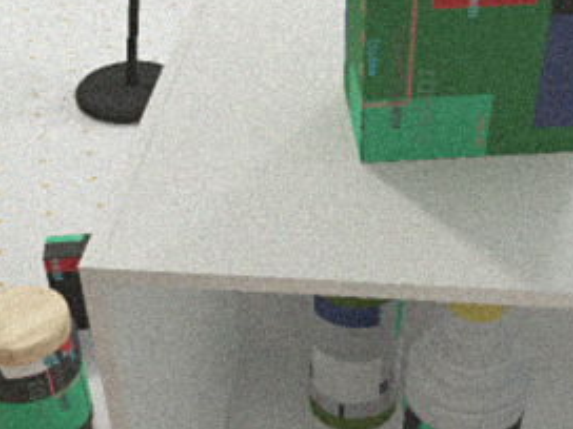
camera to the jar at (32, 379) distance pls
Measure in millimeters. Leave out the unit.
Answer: 590
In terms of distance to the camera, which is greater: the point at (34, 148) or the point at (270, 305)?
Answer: point at (34, 148)
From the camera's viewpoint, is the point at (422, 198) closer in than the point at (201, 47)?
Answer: Yes
